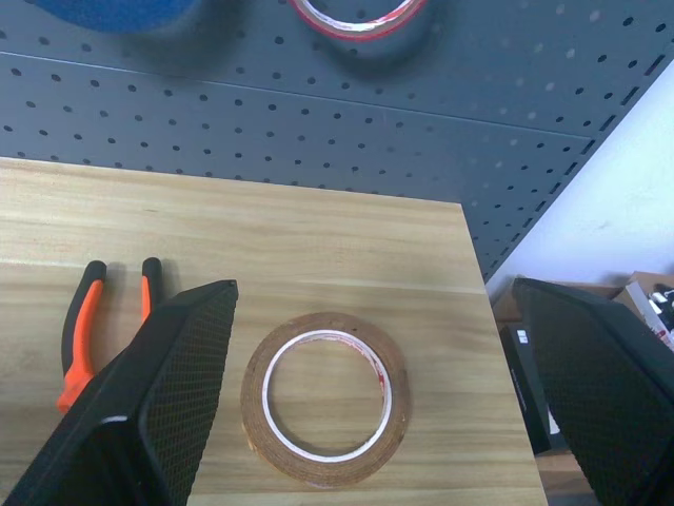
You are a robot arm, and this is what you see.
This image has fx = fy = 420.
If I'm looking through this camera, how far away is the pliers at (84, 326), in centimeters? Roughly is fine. Looks like 23 cm.
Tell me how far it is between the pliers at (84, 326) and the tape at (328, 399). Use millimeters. The distance is about 145 mm.
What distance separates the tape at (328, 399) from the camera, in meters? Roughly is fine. Around 0.25 m.
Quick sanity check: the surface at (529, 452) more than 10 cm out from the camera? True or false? true
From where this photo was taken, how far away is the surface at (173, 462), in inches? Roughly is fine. Around 3 in.
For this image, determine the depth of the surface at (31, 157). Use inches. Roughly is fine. Close to 13 in.
